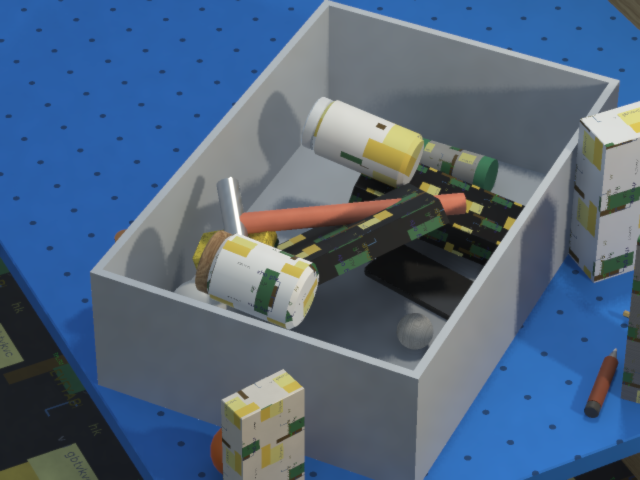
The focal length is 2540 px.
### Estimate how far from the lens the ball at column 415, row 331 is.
2.94 metres

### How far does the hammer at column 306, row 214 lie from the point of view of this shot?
2.95 metres

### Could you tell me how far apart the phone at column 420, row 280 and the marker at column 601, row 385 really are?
0.28 metres

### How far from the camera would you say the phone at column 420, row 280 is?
3.05 metres

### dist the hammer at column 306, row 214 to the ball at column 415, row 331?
0.19 metres

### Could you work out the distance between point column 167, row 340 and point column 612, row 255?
0.58 metres

